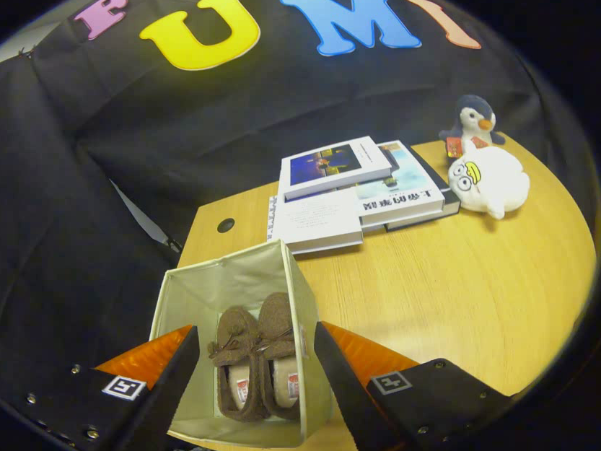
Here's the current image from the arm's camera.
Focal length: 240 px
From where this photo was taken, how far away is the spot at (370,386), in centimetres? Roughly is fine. ~7 centimetres
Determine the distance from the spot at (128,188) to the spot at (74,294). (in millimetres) ~520 millimetres
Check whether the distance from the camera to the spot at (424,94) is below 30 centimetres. no
